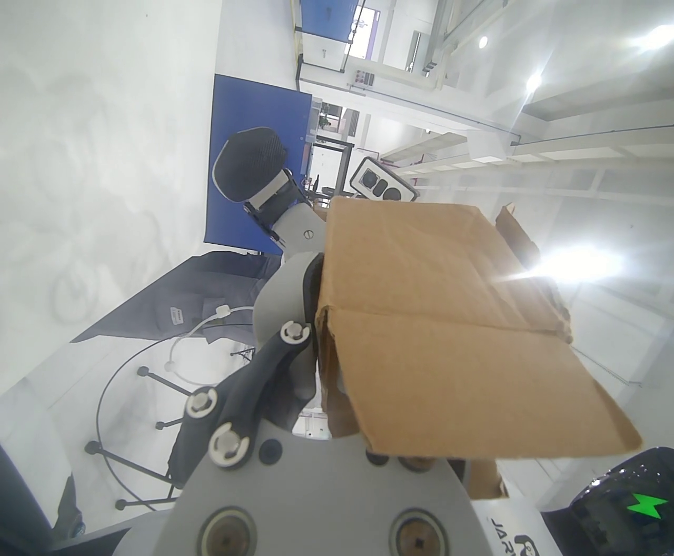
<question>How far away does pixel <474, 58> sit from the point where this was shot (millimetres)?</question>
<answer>~5006 millimetres</answer>
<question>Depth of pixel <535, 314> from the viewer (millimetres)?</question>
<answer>~86 millimetres</answer>
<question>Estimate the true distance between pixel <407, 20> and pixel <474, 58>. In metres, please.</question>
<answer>~1.795 metres</answer>
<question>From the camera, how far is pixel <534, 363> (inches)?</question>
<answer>~2.9 inches</answer>
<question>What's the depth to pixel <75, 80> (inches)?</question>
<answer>~7.6 inches</answer>
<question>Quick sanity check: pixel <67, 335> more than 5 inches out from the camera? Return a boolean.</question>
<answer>True</answer>
